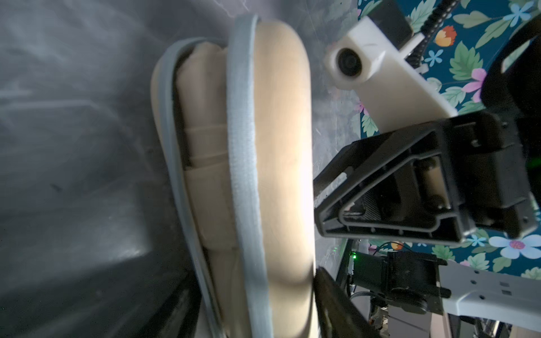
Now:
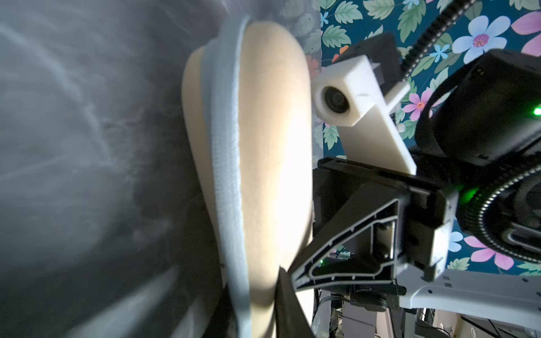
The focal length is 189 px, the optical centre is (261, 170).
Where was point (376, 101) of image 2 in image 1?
moved
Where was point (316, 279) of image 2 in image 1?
moved
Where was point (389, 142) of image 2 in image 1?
moved
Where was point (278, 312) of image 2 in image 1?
moved
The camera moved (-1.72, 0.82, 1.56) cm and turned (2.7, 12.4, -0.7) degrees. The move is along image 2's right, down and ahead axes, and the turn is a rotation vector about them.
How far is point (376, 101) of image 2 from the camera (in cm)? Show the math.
Match in image 1: it moved, so can't triangulate
Depth ≈ 10.2 cm
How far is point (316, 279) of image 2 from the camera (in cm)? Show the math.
Match in image 1: it moved, so can't triangulate
Depth ≈ 9.8 cm
